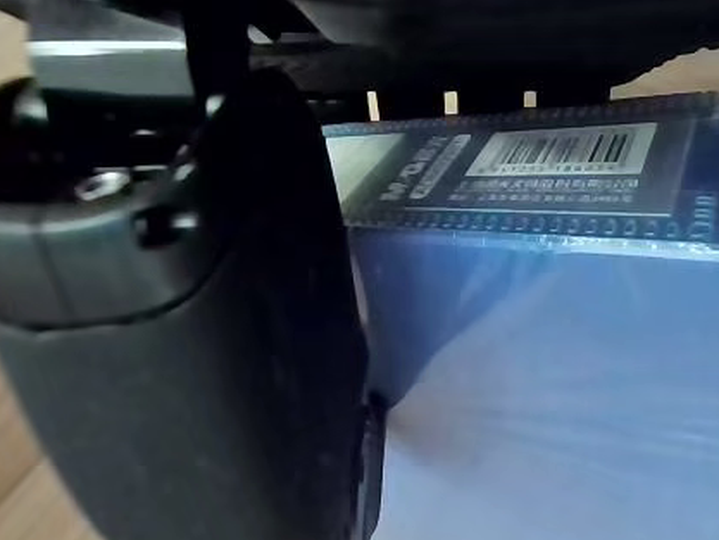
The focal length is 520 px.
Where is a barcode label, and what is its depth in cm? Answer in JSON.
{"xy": [602, 149], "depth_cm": 7.9}
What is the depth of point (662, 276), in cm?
6.2
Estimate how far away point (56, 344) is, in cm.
5.2
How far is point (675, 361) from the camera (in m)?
0.069
